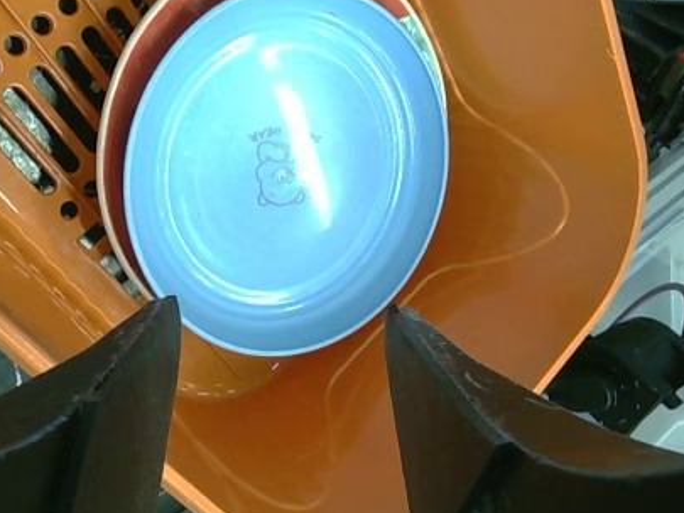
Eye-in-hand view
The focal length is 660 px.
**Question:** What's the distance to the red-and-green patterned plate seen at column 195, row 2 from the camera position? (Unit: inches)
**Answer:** 11.9

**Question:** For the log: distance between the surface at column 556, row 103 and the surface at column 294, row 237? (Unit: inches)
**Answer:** 6.3

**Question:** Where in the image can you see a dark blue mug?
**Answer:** Dark blue mug not visible.

